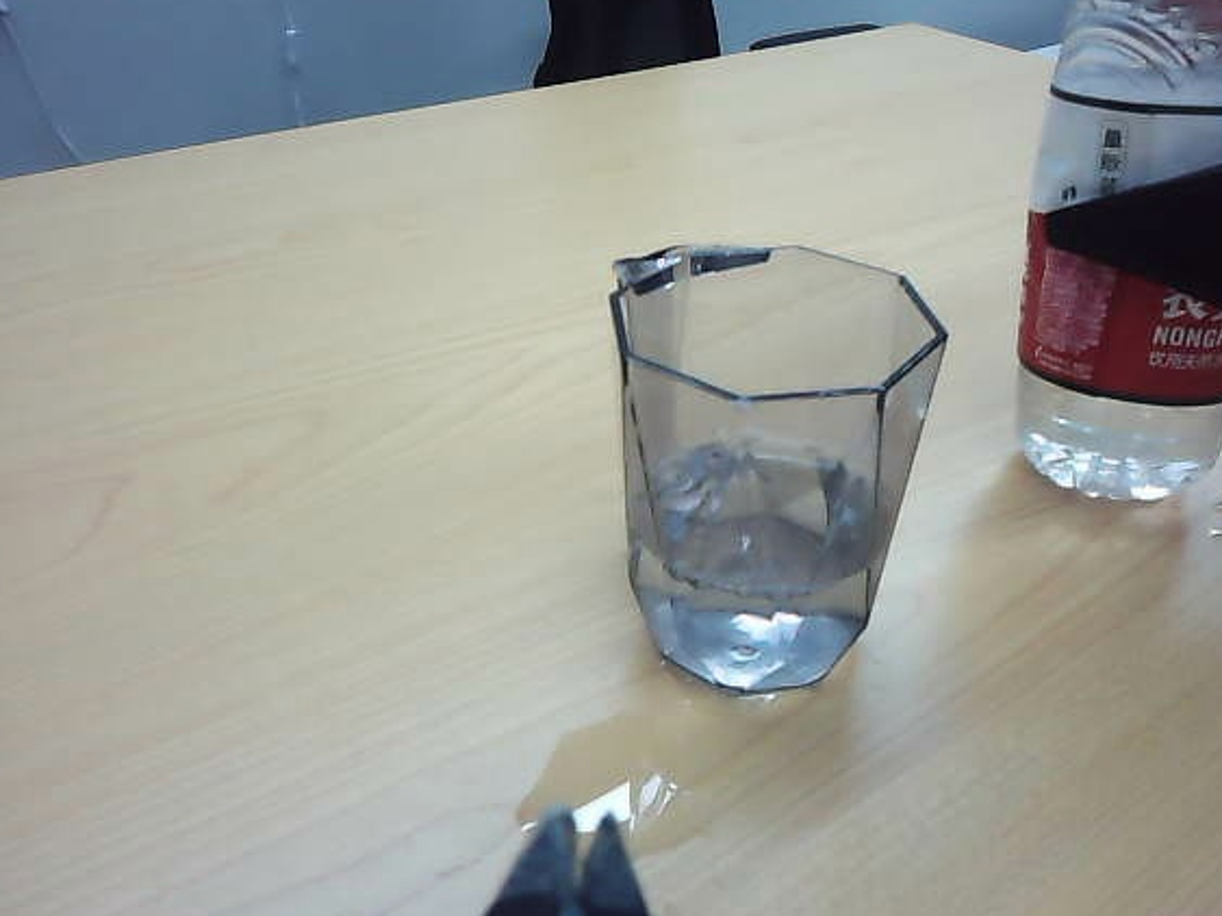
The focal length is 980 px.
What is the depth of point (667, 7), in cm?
136.8
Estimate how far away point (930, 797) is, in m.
0.25
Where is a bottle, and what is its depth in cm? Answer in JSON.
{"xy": [1092, 328], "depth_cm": 29.9}
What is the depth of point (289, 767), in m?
0.25
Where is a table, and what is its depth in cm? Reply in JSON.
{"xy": [294, 415], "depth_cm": 38.7}
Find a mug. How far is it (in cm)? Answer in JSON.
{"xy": [769, 480], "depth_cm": 22.7}
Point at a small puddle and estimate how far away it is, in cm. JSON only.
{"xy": [619, 760], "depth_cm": 25.5}
